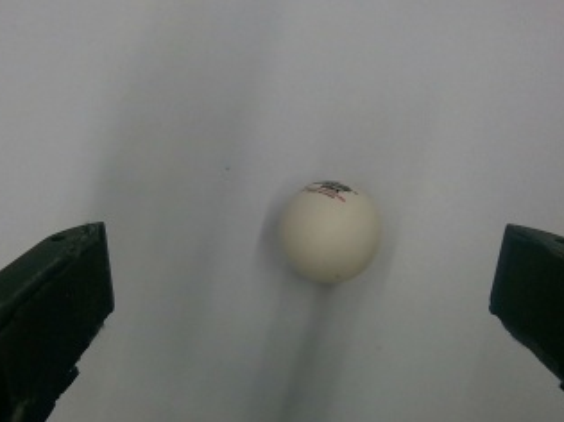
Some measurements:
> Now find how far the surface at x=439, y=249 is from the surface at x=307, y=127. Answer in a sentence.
It comes to 8.1 cm.
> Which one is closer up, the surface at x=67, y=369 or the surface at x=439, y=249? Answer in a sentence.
The surface at x=67, y=369 is nearer.
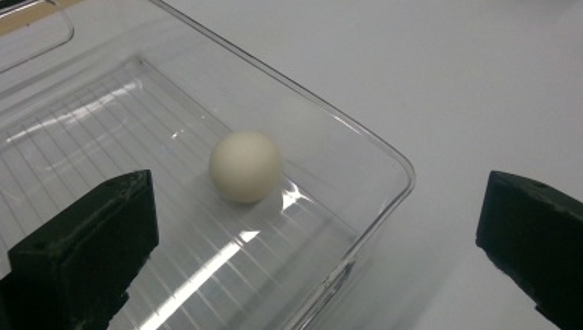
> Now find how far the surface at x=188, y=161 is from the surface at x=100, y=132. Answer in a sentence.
It comes to 7.4 cm.
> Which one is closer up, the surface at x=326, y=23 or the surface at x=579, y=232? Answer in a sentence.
The surface at x=579, y=232 is nearer.
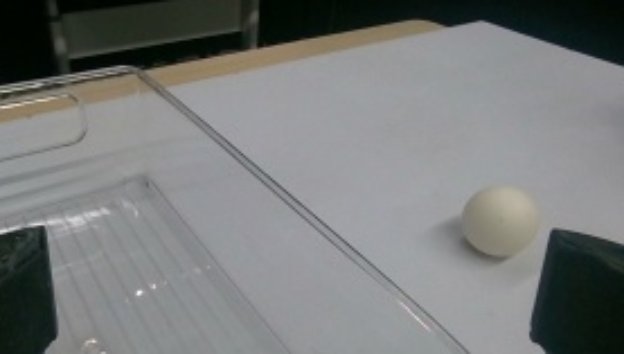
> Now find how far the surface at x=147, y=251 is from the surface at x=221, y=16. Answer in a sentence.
It comes to 181.3 cm.
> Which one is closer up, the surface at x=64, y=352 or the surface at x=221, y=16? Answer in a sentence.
The surface at x=64, y=352 is nearer.
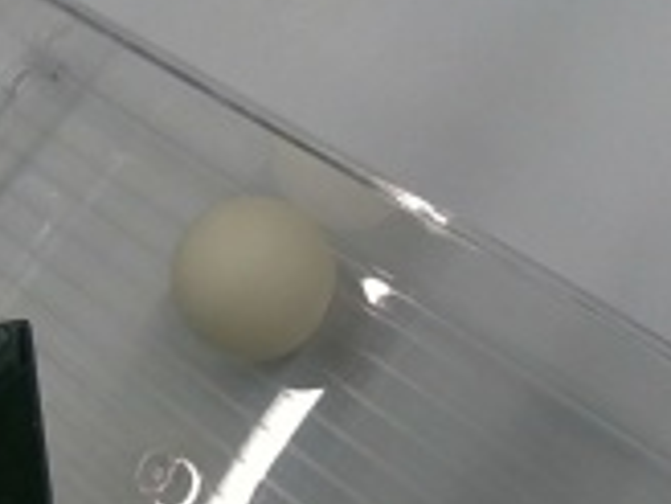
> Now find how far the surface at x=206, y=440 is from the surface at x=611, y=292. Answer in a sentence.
It comes to 11.4 cm.
